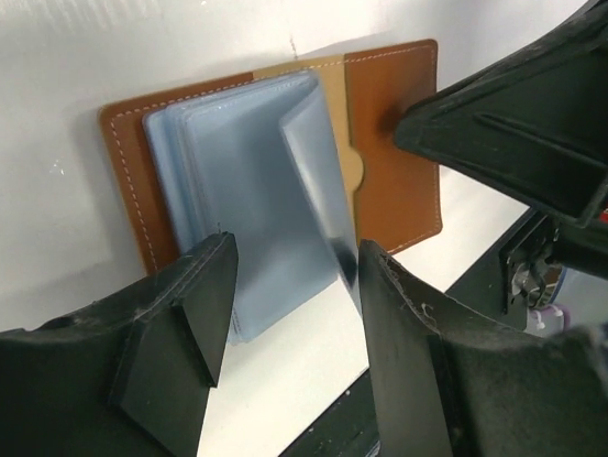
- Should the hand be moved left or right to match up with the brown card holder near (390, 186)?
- Right
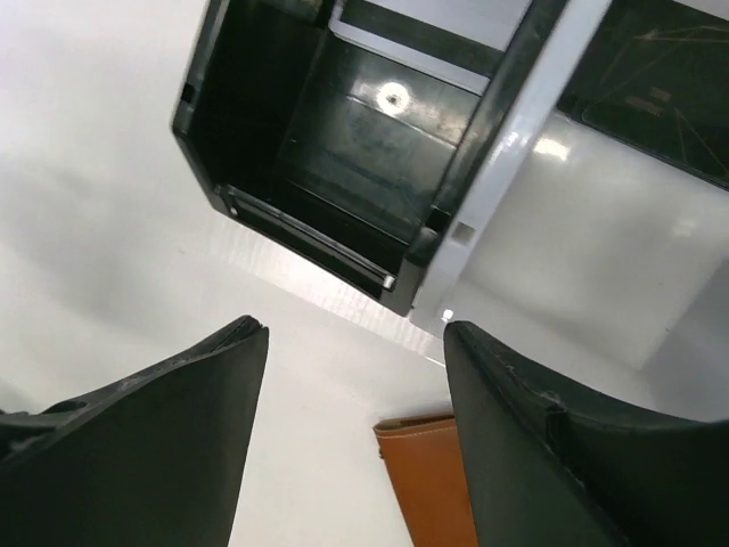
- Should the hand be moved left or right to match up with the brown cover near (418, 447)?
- Right
